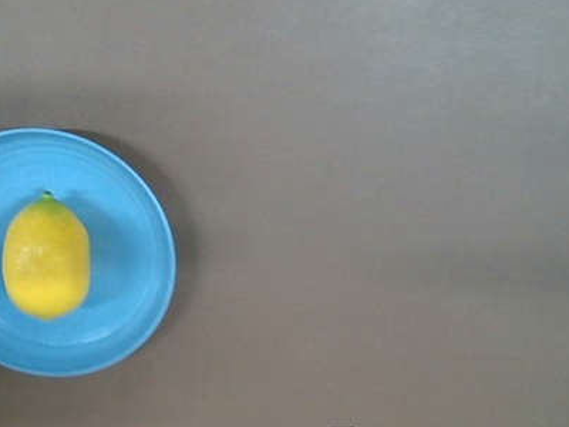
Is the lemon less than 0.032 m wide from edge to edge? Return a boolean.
false

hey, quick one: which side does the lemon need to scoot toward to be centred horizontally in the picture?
right

